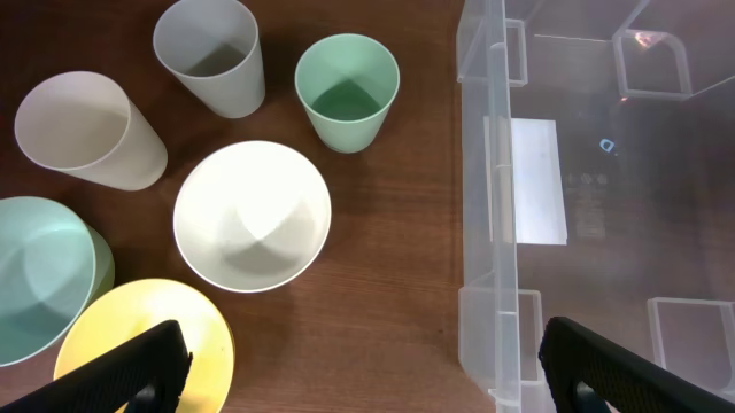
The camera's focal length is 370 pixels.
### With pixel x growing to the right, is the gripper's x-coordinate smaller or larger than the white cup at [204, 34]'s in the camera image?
Larger.

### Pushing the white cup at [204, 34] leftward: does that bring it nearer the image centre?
No.

